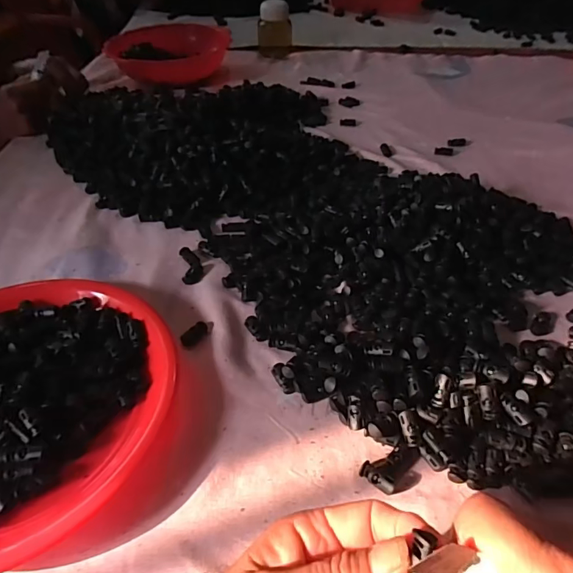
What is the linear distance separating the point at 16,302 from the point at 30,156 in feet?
1.100

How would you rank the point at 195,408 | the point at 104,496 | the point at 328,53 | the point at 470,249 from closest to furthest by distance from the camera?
1. the point at 104,496
2. the point at 195,408
3. the point at 470,249
4. the point at 328,53

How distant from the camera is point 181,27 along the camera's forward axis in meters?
0.894

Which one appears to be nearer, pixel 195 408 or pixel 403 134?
pixel 195 408

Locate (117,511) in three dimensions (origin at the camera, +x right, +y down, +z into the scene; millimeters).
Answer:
(-118, 158, 311)

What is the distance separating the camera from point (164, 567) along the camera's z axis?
11.30 inches

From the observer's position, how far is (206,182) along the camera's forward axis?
56.7cm

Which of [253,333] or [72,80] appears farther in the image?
[72,80]

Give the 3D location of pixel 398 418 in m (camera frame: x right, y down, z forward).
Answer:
(0.088, 0.104, 0.351)

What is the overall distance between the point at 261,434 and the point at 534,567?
0.739 feet

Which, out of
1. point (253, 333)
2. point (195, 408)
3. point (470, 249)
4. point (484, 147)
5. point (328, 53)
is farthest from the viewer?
point (328, 53)

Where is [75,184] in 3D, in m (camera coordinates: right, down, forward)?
(-0.287, -0.139, 0.604)

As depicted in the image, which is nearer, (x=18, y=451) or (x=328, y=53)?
(x=18, y=451)

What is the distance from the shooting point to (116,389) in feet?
1.193

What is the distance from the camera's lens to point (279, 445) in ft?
1.151

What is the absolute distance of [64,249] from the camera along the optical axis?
50.8cm

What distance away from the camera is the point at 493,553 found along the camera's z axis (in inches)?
6.74

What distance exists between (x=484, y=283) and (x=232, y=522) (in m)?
0.331

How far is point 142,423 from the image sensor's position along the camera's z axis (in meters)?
0.355

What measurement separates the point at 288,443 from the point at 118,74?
830 mm

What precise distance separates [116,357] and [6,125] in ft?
1.773

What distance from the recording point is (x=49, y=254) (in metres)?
0.501

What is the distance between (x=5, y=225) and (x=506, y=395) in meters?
0.572
